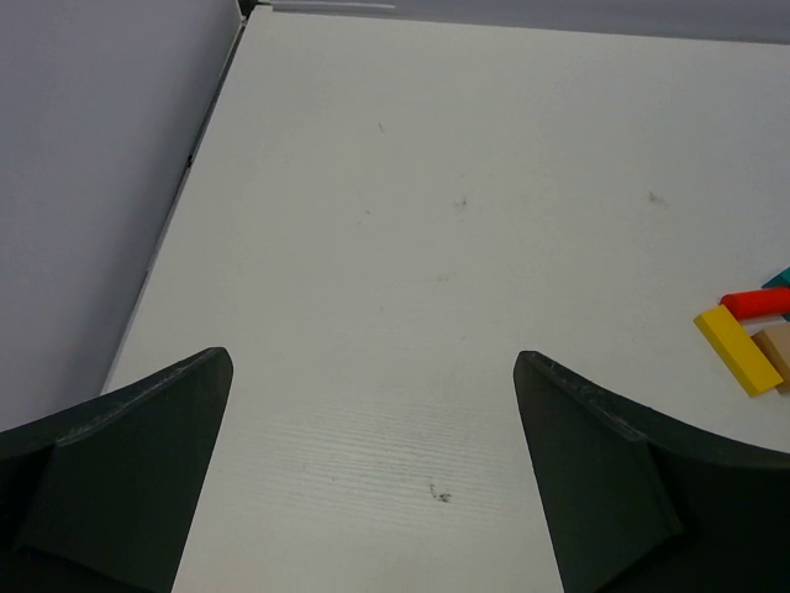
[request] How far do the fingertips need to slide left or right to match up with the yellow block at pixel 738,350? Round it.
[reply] 0.29 meters to the right.
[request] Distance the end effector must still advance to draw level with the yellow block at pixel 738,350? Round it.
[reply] Something like 0.14 meters.
